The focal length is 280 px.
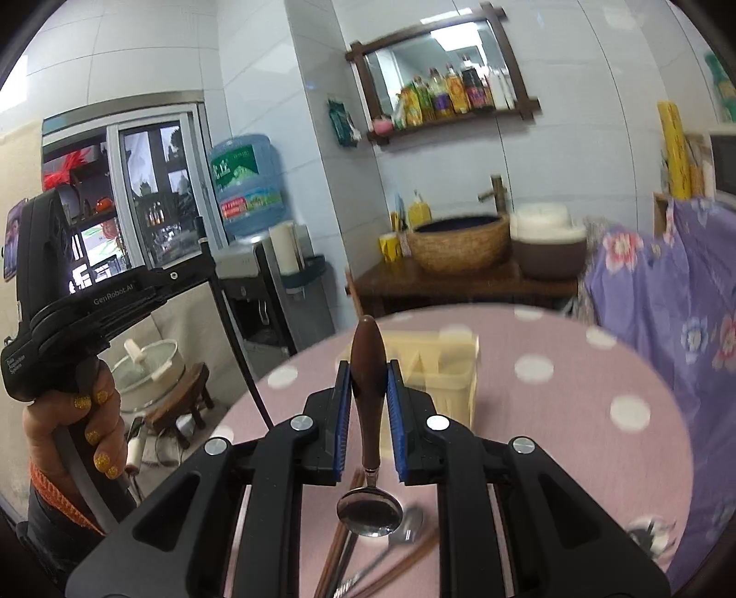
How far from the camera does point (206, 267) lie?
182 millimetres

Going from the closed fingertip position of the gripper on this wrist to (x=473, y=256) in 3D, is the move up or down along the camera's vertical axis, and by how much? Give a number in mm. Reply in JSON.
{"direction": "up", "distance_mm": 161}

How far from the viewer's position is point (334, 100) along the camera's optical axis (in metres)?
0.971

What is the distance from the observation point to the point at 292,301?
1044 mm

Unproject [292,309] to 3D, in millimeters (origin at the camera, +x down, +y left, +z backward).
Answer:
(45, 286, -1046)

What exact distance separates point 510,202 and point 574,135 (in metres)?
0.430

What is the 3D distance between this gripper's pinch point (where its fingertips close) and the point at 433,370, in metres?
0.202

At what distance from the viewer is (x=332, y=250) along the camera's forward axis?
42.86 inches

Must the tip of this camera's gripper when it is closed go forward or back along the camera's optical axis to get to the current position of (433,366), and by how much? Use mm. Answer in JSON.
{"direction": "forward", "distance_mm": 181}

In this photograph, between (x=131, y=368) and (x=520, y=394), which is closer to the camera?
(x=520, y=394)

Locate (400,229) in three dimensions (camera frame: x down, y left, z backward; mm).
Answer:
(-306, -147, -1256)

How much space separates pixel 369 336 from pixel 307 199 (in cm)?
103.4

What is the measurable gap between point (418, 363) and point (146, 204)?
126.0 cm

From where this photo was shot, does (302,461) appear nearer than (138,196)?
Yes

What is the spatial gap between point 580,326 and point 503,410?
0.919ft

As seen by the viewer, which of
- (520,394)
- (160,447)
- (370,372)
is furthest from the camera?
(160,447)

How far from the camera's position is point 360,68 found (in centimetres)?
102.1

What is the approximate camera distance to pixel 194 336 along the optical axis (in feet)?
3.268

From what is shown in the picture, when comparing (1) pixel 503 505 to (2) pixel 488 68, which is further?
(2) pixel 488 68

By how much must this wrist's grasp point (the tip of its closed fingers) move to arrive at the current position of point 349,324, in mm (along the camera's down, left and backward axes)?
(83, 81, -1087)

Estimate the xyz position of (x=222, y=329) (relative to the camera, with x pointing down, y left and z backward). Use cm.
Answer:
(14.1, 63.8, -111.7)

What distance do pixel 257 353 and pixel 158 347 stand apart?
506mm

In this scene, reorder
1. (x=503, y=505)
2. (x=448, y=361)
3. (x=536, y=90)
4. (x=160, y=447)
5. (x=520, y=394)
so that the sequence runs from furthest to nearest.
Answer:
1. (x=536, y=90)
2. (x=160, y=447)
3. (x=520, y=394)
4. (x=448, y=361)
5. (x=503, y=505)

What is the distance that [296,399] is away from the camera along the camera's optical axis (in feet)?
1.618

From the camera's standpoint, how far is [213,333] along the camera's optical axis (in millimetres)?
1074

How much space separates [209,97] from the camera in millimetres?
942

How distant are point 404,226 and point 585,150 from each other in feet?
2.891
